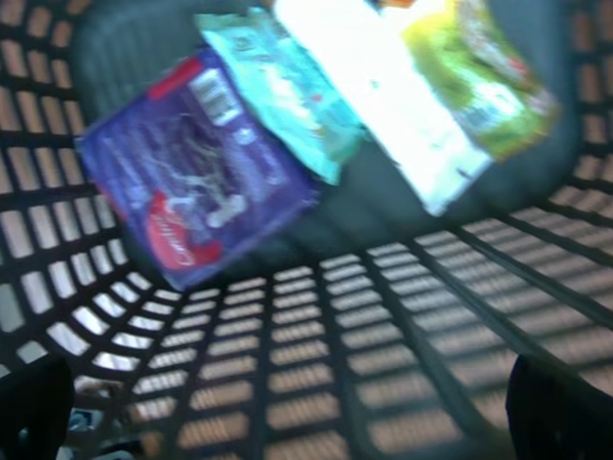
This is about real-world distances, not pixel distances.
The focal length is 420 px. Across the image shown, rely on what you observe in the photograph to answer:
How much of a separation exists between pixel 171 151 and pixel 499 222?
0.239 m

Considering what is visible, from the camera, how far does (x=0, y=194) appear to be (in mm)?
213

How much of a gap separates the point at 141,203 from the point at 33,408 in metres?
0.221

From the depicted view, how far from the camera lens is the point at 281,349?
225mm

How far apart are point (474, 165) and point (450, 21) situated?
0.097m

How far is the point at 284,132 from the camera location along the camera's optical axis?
27.6 centimetres

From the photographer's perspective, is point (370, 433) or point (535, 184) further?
point (535, 184)

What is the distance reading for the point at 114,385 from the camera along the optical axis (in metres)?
0.215

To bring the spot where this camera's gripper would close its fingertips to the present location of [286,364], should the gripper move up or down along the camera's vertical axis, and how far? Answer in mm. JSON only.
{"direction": "down", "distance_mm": 35}

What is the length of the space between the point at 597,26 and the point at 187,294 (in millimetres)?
332

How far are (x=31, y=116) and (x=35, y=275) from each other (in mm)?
101

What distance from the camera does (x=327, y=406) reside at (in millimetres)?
178

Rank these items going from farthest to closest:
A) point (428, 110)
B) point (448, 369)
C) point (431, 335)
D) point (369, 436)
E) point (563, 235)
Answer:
point (428, 110) → point (563, 235) → point (431, 335) → point (448, 369) → point (369, 436)

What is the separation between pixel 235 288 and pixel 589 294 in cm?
22.2

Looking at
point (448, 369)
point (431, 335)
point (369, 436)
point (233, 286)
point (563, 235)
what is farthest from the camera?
point (233, 286)

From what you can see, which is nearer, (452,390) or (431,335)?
(452,390)

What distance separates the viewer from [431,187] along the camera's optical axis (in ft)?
1.012

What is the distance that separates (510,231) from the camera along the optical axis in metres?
0.289

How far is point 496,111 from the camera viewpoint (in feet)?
0.940

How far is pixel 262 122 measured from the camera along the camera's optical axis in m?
0.276

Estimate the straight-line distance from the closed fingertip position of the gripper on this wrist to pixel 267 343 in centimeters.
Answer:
14.3

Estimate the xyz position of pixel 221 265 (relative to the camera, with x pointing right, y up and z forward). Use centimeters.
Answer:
(-6.0, -2.5, 28.8)

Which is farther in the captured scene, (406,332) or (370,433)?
(406,332)

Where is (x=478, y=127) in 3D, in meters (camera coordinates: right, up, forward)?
(0.115, 0.069, 0.286)

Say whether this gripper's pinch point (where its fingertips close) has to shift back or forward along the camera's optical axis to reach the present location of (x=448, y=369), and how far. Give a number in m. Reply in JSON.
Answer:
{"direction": "forward", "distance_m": 0.090}

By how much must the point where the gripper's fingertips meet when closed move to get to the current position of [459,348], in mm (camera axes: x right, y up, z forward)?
(77, -21, 102)

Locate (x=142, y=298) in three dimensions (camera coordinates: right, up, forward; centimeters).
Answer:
(-12.1, -5.0, 29.9)
